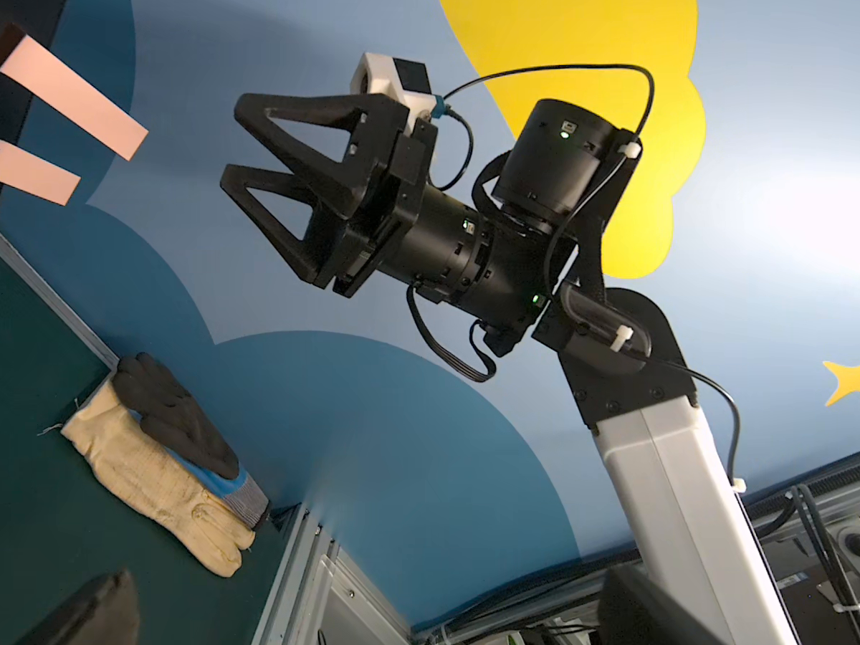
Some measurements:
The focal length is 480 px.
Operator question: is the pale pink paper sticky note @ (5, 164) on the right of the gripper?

no

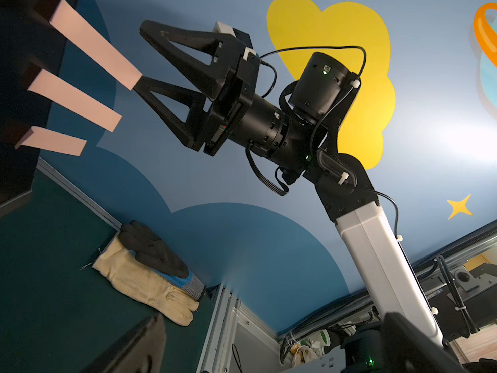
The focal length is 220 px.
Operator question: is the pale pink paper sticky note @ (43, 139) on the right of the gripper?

no

